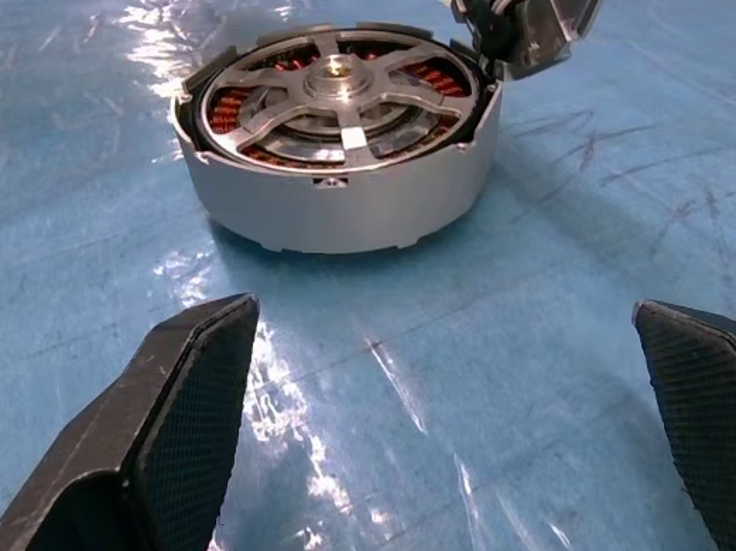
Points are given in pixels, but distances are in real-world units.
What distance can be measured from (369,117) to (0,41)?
10.39 inches

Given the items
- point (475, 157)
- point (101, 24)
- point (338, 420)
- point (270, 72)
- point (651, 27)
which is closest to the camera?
point (338, 420)

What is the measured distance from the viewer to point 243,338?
0.093 metres

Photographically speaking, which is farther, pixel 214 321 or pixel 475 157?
pixel 475 157

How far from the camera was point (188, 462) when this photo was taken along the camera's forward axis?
0.071 meters

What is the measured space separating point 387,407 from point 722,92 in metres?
0.197

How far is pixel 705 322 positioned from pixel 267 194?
9.7cm

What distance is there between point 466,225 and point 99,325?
0.105m

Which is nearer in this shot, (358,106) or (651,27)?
(358,106)

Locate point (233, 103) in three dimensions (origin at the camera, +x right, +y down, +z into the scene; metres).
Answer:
(-0.039, -0.050, 0.162)

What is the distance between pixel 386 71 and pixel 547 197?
0.063m

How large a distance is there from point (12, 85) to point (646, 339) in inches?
11.41

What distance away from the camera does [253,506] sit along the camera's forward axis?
0.112m

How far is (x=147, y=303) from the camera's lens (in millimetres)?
154

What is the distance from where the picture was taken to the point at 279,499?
113mm

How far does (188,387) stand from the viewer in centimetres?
7.2

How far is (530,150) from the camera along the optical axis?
0.634ft

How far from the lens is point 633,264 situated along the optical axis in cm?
15.1

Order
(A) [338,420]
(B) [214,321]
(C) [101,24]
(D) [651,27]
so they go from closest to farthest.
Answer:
(B) [214,321], (A) [338,420], (D) [651,27], (C) [101,24]

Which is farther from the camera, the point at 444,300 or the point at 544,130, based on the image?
the point at 544,130

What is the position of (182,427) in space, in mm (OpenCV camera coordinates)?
(-23, 19, 70)

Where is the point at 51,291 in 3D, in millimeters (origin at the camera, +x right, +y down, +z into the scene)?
(-89, 5, 159)

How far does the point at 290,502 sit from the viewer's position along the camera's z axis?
0.112 m
